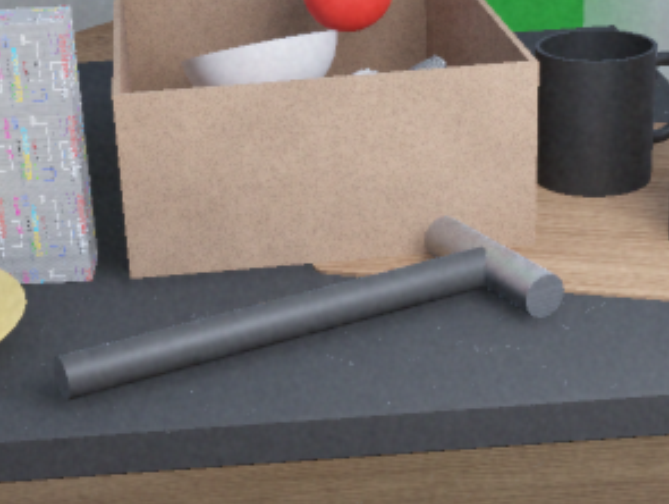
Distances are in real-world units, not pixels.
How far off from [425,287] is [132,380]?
186mm

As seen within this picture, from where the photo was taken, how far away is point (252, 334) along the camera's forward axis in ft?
2.924

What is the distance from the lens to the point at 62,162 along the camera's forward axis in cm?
98.1

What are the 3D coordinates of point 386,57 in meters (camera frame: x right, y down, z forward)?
(0.044, -0.164, 1.367)

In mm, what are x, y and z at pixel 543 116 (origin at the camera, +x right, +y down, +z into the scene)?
(143, -92, 1109)

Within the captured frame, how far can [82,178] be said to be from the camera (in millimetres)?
995

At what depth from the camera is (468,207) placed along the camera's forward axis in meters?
1.019

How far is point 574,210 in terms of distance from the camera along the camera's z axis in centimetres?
108.6

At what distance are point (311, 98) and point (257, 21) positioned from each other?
14.90 inches

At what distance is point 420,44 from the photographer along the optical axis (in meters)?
1.366

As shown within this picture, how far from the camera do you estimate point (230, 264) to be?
3.327ft

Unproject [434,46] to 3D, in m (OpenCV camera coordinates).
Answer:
(0.082, -0.168, 1.328)

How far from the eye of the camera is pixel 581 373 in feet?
2.862

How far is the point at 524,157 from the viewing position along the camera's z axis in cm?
101.1
